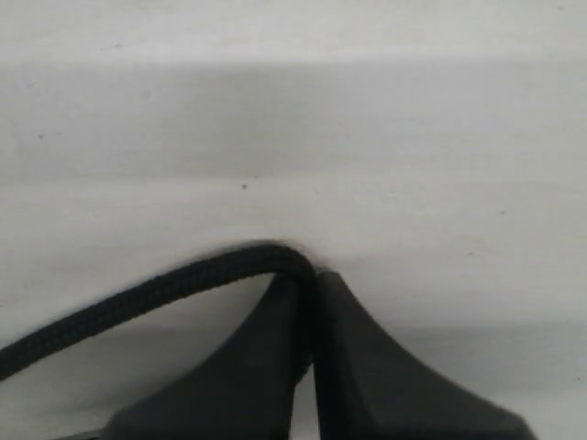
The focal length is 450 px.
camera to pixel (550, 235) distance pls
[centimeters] around 12.5 cm
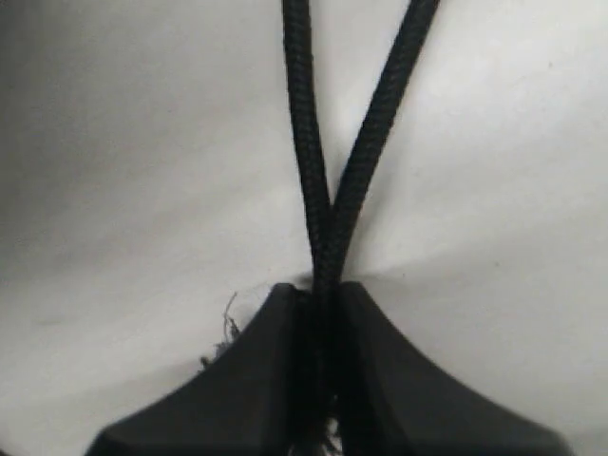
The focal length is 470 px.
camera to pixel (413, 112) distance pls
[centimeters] around 12.6 cm
